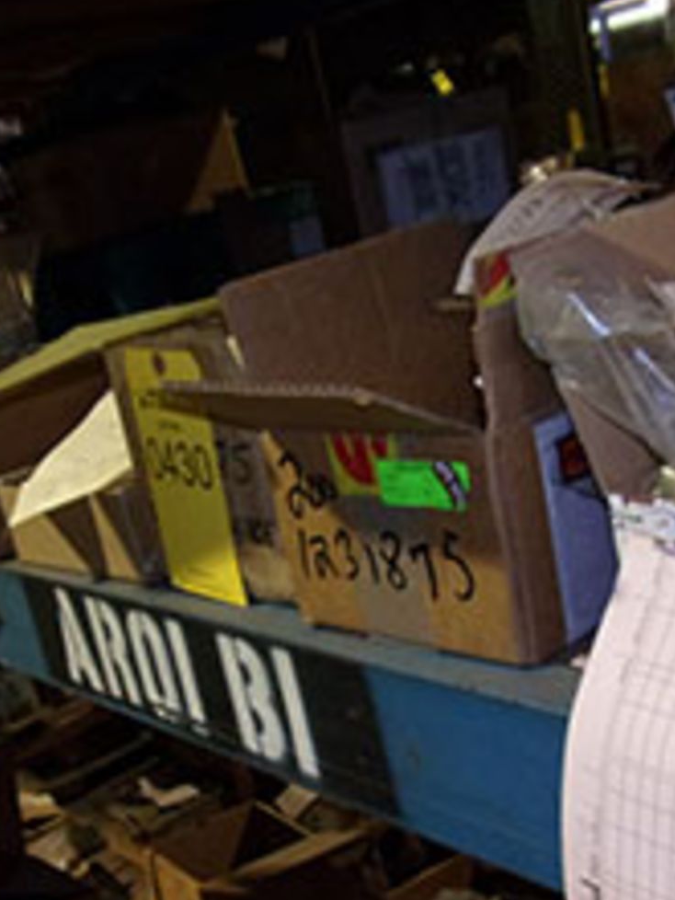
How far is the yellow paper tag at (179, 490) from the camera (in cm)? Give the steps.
Edge pixels: (156, 343), (200, 597)
True span ≈ 19.5 cm
Span in the image = sqrt((200 - 156)^2 + (597 - 343)^2) = 258 px
Focal length ≈ 1120 px
Distance = focal length * true span / span in the image = 1120 * 19.5 / 258 = 84.7 cm
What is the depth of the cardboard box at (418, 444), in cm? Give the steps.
Edge pixels: (335, 248), (522, 667)
True span ≈ 27.5 cm
Span in the image = sqrt((522 - 335)^2 + (667 - 248)^2) = 459 px
Distance = focal length * true span / span in the image = 1120 * 27.5 / 459 = 67.1 cm
